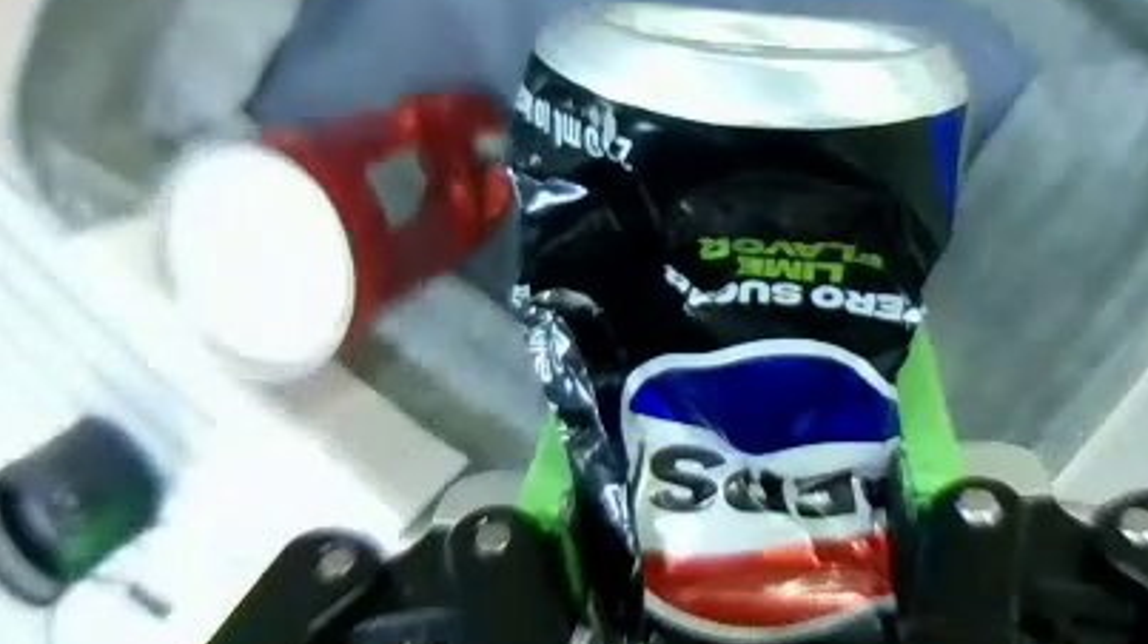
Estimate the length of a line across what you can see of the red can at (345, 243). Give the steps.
Physical size ≈ 4.6 cm
Edges: (318, 124), (365, 327)
Size in the image = √((365 − 318)² + (327 − 124)²) = 208 px
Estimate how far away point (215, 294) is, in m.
0.21
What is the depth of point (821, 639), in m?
0.11
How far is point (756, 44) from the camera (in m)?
0.12
